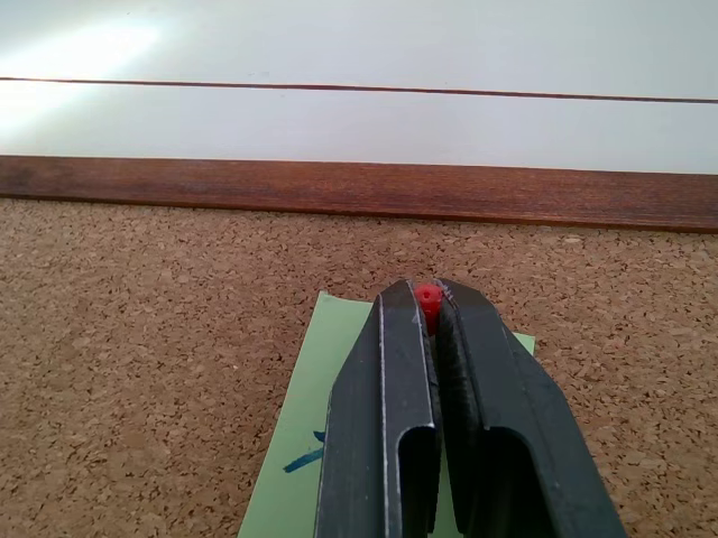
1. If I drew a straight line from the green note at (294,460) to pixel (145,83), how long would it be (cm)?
I'd say 16.9 centimetres.
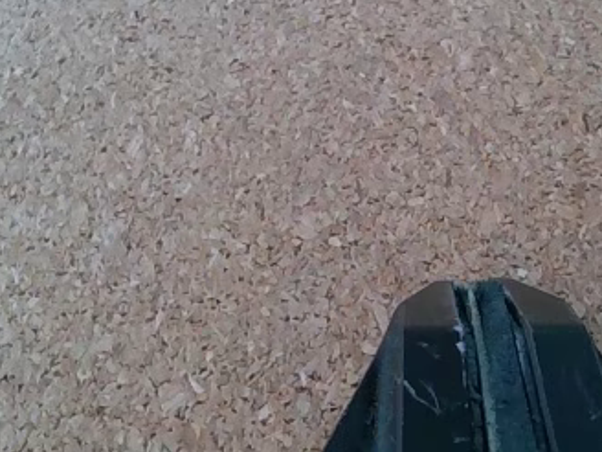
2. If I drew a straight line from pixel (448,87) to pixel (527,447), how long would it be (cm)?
I'd say 8.3 centimetres.
